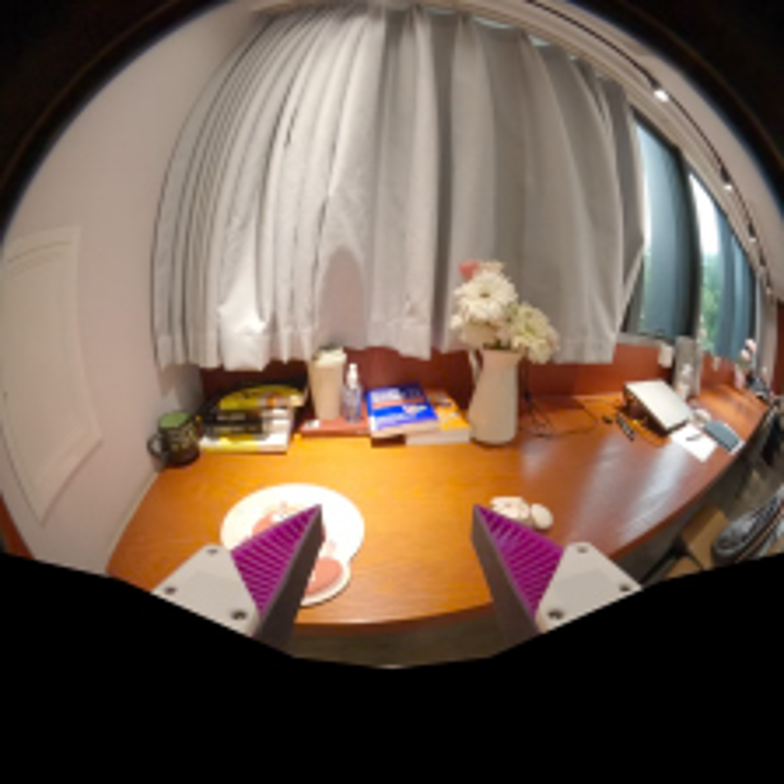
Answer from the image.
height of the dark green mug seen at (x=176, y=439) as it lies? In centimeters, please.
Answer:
~9.8 cm
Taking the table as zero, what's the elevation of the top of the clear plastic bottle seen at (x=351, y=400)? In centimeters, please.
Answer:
~14.6 cm
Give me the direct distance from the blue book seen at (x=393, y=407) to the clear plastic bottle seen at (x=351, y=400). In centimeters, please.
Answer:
~10.3 cm
